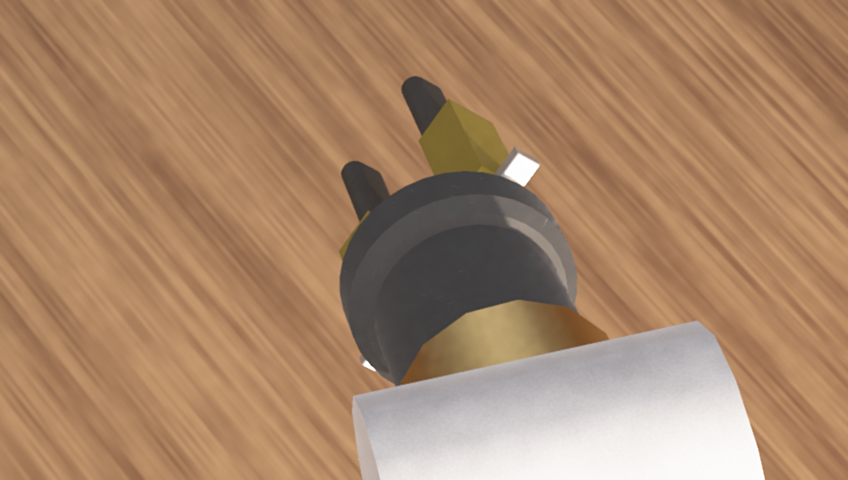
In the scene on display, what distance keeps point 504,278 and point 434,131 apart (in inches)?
4.91

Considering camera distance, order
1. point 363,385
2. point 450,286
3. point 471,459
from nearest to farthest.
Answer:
point 471,459 < point 450,286 < point 363,385

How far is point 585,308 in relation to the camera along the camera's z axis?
54.65 inches

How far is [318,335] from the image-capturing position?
138.3cm

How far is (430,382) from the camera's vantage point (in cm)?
90.9

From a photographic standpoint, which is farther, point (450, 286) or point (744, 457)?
point (450, 286)

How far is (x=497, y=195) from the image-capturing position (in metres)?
1.02

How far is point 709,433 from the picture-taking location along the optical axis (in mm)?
872

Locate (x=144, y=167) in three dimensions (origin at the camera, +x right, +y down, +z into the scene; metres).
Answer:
(-0.139, -0.036, 1.429)

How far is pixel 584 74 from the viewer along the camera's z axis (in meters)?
1.45

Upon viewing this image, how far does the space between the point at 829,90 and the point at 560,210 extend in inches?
6.03

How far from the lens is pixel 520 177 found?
1041mm

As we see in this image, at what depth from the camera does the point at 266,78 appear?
4.768ft

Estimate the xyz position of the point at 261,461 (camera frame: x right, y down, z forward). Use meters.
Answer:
(-0.077, 0.104, 1.352)

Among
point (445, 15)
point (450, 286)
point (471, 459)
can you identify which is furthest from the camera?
point (445, 15)

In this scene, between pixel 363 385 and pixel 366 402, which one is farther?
pixel 363 385

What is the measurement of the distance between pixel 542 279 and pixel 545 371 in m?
0.10

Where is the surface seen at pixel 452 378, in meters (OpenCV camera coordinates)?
(0.009, 0.044, 0.908)

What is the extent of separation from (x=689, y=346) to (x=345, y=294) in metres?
0.17

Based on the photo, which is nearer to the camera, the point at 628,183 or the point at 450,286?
the point at 450,286

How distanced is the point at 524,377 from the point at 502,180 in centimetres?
15.2

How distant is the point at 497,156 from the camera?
106.6cm

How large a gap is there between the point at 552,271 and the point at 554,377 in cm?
11.9
